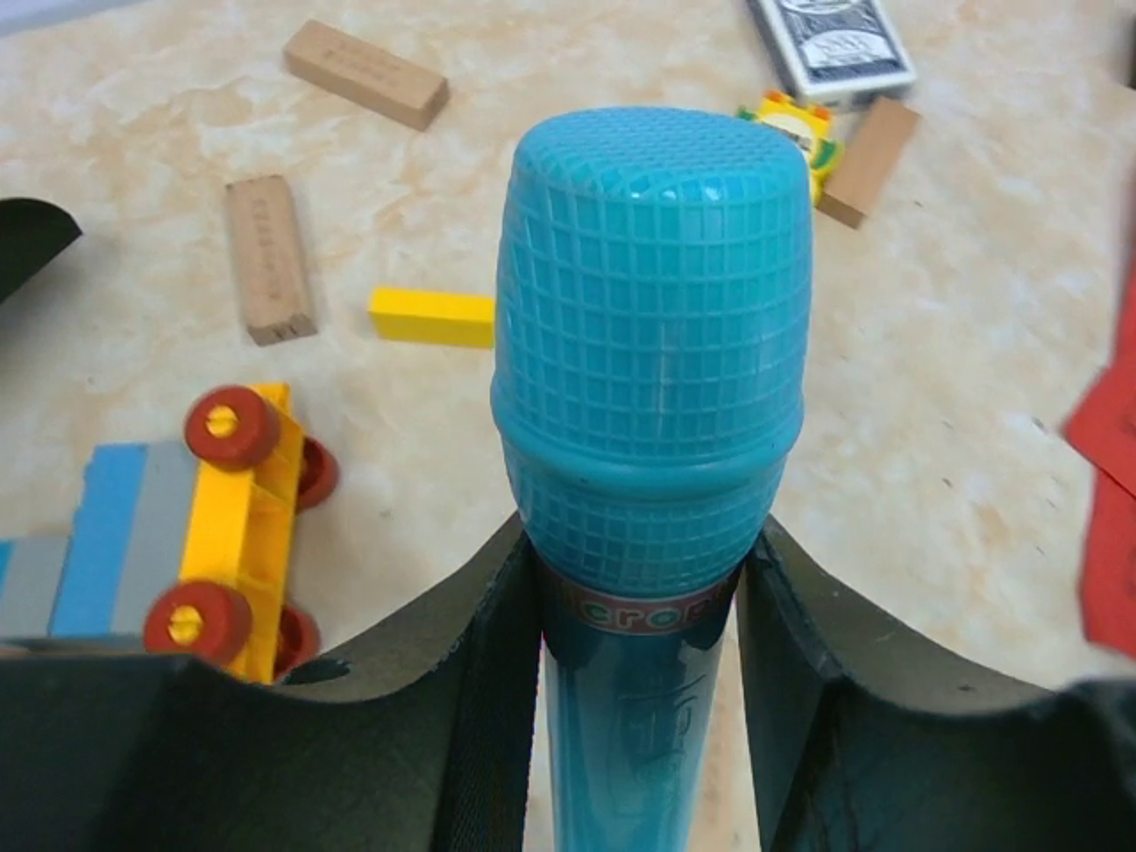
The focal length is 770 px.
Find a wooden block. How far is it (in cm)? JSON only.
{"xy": [341, 63], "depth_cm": 36.4}
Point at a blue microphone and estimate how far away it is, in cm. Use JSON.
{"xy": [655, 258], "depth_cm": 8.3}
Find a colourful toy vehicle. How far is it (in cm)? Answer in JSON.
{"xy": [164, 575], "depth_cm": 24.0}
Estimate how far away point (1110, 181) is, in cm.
40.5
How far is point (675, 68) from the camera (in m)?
0.404
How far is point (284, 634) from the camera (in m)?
0.268
